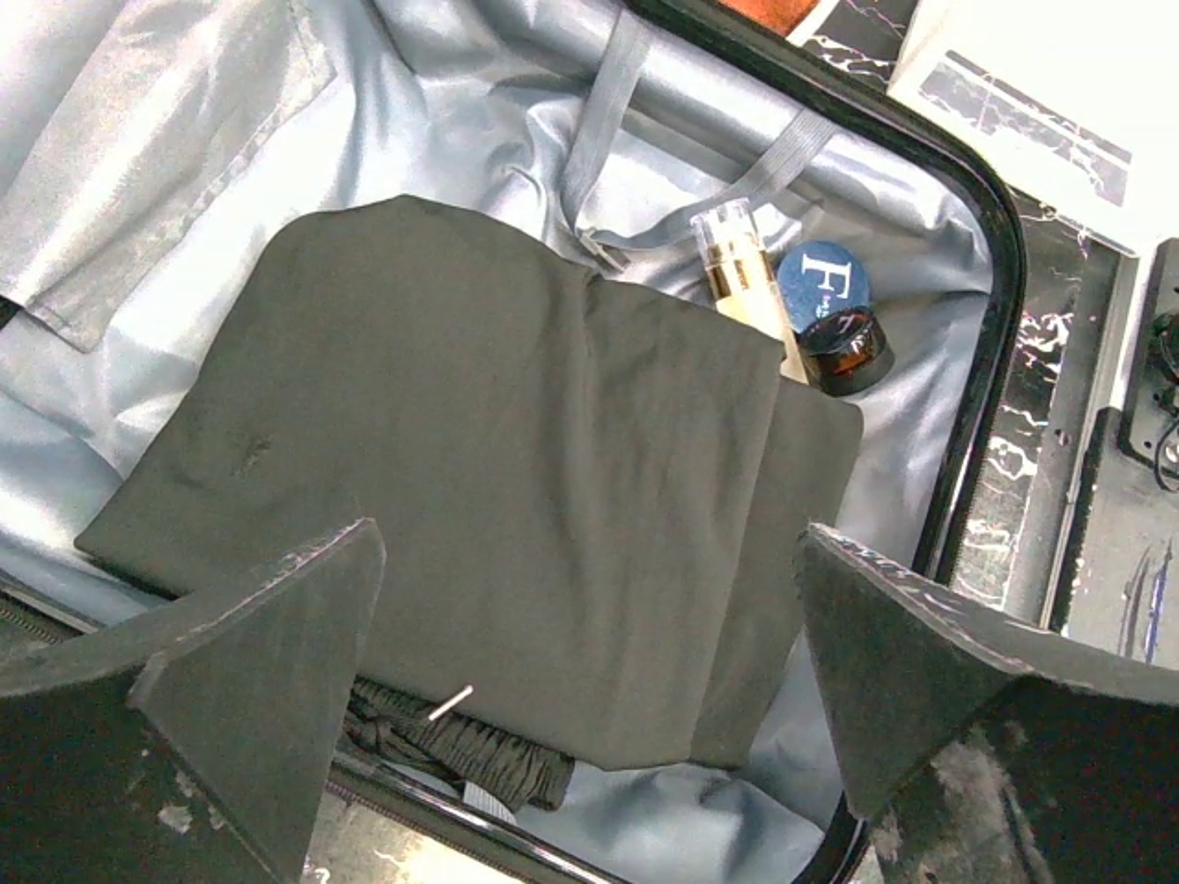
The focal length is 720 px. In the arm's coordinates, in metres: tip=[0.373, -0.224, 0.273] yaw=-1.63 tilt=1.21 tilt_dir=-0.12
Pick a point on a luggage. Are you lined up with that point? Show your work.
Luggage: at (583, 124)
Where the gripper would land if lowered straight down: (514, 623)
Offset right in the picture ≈ 0.027 m
Offset up in the picture ≈ 0.291 m
Picture right, in the arm's axes = (cos(yaw), sin(yaw)) = (cos(-1.63), sin(-1.63)) = (-0.059, -0.998)
Picture up, in the arm's axes = (-sin(yaw), cos(yaw)) = (0.998, -0.059)
Move = offset right · picture right + offset up · picture up = 0.027 · (-0.059, -0.998) + 0.291 · (0.998, -0.059) = (0.289, -0.044) m
Target = tip + move = (0.373, -0.224) + (0.289, -0.044) = (0.662, -0.268) m
Length of the move = √(0.289² + (-0.044)²) = 0.292 m
Lined up (within 0.02 m)? 0.292 ≥ 0.02, so no
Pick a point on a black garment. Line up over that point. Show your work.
Black garment: at (546, 428)
Where the gripper would land if lowered straight down: (514, 623)
Offset right in the picture ≈ 0.012 m
Offset up in the picture ≈ 0.098 m
Picture right, in the arm's axes = (cos(yaw), sin(yaw)) = (cos(-1.63), sin(-1.63)) = (-0.059, -0.998)
Picture up, in the arm's axes = (-sin(yaw), cos(yaw)) = (0.998, -0.059)
Move = offset right · picture right + offset up · picture up = 0.012 · (-0.059, -0.998) + 0.098 · (0.998, -0.059) = (0.097, -0.018) m
Target = tip + move = (0.373, -0.224) + (0.097, -0.018) = (0.470, -0.242) m
Length of the move = √(0.097² + (-0.018)²) = 0.099 m
Lined up already (within 0.02 m)? 0.099 ≥ 0.02, so no
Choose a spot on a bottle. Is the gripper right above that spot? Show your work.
Bottle: at (747, 295)
Where the gripper would land if lowered straight down: (514, 623)
Offset right in the picture ≈ 0.124 m
Offset up in the picture ≈ 0.187 m
Picture right, in the arm's axes = (cos(yaw), sin(yaw)) = (cos(-1.63), sin(-1.63)) = (-0.059, -0.998)
Picture up, in the arm's axes = (-sin(yaw), cos(yaw)) = (0.998, -0.059)
Move = offset right · picture right + offset up · picture up = 0.124 · (-0.059, -0.998) + 0.187 · (0.998, -0.059) = (0.179, -0.135) m
Target = tip + move = (0.373, -0.224) + (0.179, -0.135) = (0.552, -0.359) m
Length of the move = √(0.179² + (-0.135)²) = 0.224 m
Lined up (within 0.02 m)? 0.224 ≥ 0.02, so no
